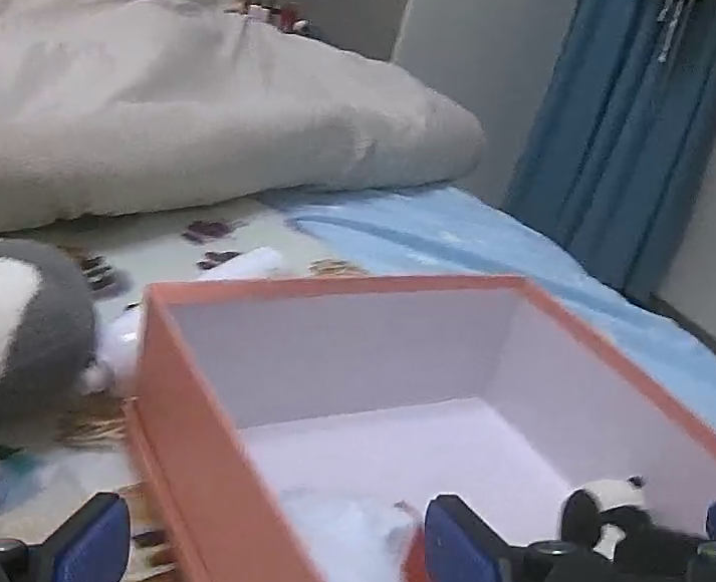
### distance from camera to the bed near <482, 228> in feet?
3.4 ft

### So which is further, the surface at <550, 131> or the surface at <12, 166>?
The surface at <550, 131>

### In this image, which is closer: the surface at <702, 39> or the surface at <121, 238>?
The surface at <121, 238>

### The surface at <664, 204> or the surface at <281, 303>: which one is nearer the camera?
The surface at <281, 303>

